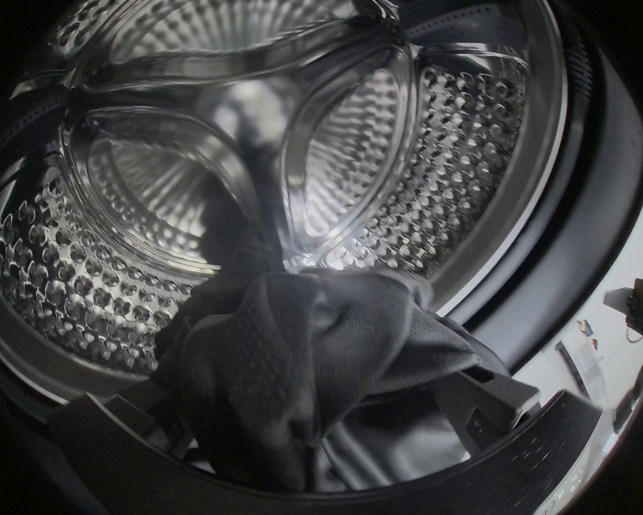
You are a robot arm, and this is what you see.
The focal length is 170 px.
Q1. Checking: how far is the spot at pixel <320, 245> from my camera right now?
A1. 33.0 centimetres.

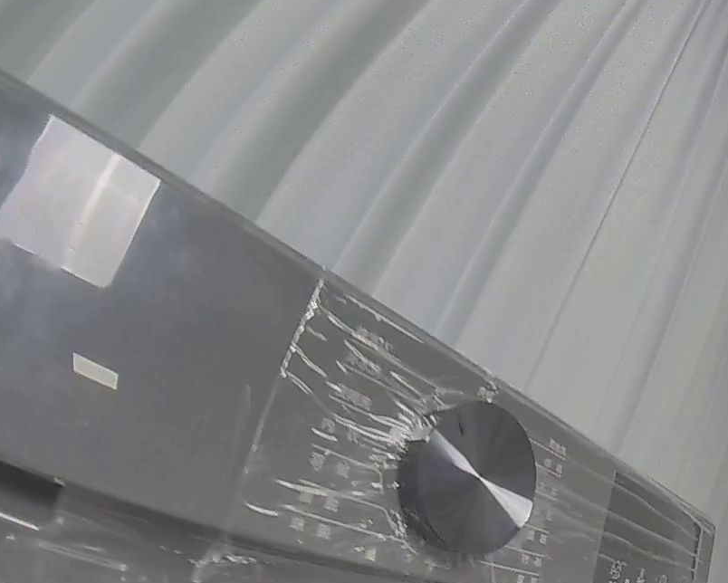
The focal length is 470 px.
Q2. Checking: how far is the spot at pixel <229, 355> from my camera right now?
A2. 14.8 centimetres.

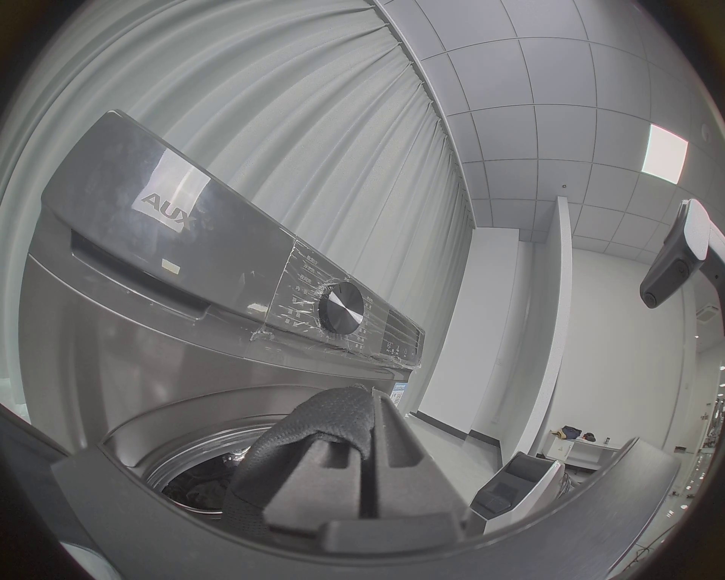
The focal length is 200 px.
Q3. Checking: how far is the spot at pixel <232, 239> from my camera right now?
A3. 13.6 centimetres.

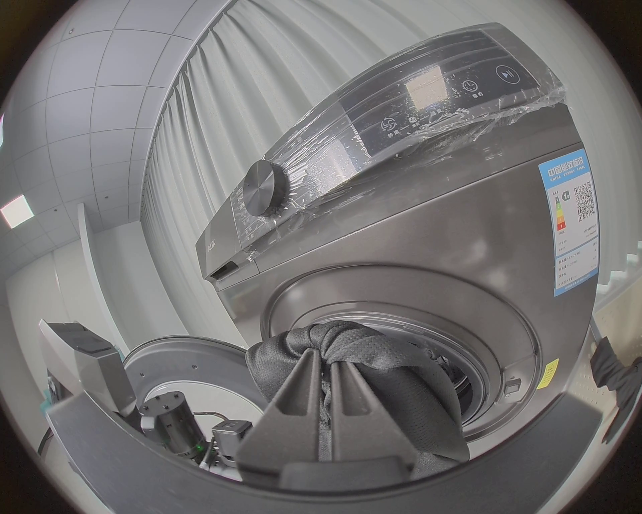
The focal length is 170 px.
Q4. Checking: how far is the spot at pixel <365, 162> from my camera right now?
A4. 11.6 centimetres.

